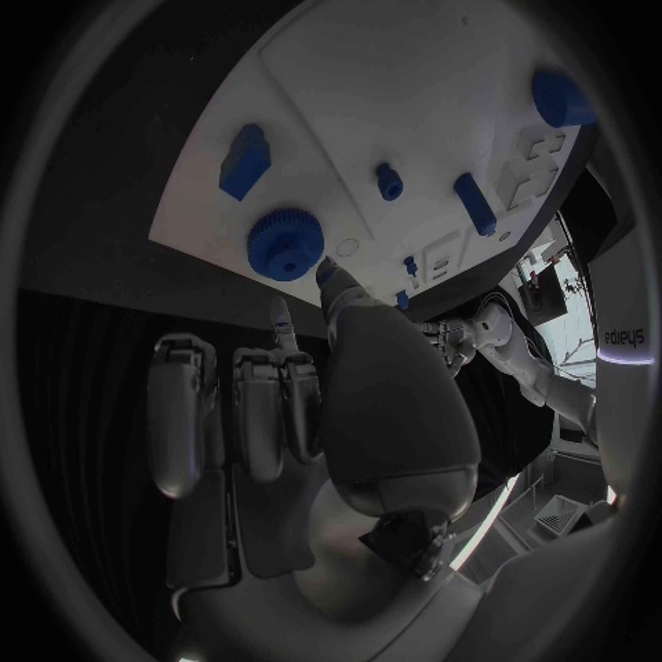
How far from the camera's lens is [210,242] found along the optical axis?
4.51 inches

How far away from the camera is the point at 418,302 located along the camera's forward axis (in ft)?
1.413

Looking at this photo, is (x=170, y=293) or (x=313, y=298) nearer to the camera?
(x=170, y=293)

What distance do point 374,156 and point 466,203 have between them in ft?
0.249

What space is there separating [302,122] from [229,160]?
38 mm

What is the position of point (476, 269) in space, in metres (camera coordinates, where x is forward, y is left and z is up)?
(0.329, -0.336, 0.108)

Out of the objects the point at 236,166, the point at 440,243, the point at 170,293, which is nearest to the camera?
the point at 236,166

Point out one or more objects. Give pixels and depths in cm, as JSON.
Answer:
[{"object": "gear", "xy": [286, 244], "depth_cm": 11.9}]

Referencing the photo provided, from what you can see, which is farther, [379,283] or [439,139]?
[379,283]

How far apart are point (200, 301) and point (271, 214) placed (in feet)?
0.430

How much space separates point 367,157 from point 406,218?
0.065 metres

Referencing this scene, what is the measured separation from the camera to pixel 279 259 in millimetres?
125

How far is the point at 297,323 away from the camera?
32.0cm

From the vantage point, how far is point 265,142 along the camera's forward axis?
0.203 ft

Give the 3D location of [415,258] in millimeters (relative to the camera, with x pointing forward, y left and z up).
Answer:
(223, -118, 75)

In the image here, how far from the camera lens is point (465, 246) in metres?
0.208

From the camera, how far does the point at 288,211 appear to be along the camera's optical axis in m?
0.112

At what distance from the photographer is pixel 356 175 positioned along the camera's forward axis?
9.0cm
